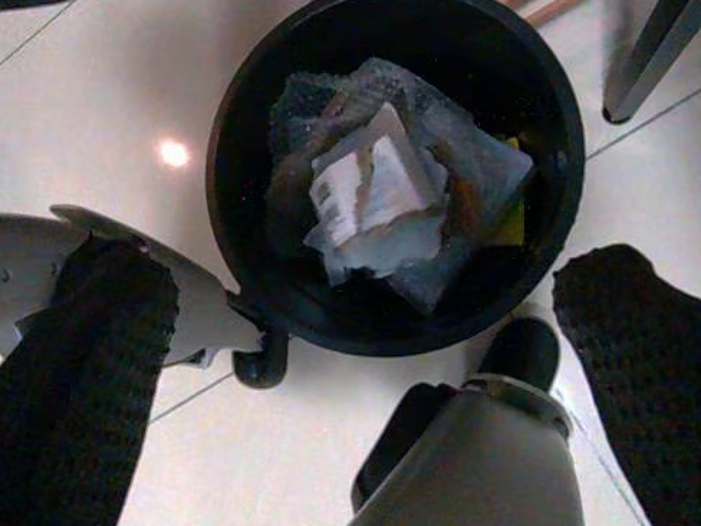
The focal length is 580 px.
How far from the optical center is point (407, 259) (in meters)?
0.48

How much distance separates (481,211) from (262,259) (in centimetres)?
18.4

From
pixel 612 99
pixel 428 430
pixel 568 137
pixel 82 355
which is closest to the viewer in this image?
pixel 82 355

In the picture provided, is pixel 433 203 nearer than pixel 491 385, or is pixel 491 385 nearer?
pixel 491 385

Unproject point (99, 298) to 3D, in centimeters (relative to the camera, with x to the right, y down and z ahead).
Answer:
(-3.6, 0.5, 8.3)

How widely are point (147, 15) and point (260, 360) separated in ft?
1.50

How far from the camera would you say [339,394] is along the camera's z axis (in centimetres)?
62.8

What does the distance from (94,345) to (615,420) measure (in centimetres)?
7.4

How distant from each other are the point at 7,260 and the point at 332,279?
0.929 ft

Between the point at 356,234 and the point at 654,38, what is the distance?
25.0cm

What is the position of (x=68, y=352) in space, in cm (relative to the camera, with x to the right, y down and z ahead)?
(-3.5, 1.1, 7.1)

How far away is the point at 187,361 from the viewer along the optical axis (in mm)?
478

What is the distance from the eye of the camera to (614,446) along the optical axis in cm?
8.9

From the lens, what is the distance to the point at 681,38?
383mm

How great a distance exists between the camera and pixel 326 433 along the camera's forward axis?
2.082ft

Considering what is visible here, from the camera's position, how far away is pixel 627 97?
19.22 inches

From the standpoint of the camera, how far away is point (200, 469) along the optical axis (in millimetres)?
681

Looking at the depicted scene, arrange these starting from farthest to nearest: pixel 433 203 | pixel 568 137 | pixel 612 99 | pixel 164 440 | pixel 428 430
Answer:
pixel 164 440 → pixel 612 99 → pixel 433 203 → pixel 568 137 → pixel 428 430

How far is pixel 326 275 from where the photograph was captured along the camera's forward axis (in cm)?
51.5

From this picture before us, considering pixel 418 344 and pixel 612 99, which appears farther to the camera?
pixel 612 99

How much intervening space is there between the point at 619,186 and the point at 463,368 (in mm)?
231

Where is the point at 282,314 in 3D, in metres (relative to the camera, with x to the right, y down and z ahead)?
(-0.051, 0.037, 0.430)

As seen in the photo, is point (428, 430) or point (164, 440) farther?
point (164, 440)
